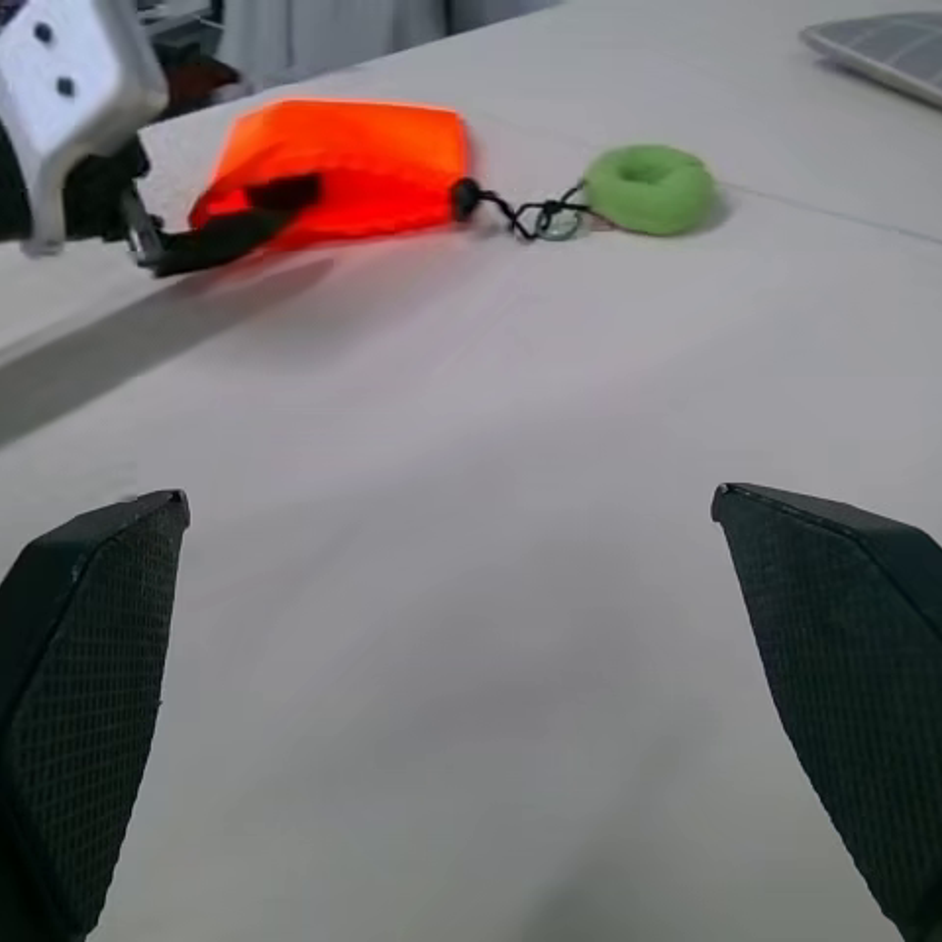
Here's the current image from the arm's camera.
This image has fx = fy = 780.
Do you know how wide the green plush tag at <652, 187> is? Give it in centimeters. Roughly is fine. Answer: around 6 centimeters
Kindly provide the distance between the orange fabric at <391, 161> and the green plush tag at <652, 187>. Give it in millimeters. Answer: around 129 millimeters
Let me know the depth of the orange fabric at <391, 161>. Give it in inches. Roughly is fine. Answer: around 16 inches
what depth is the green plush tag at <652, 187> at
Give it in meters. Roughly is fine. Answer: around 0.35 meters
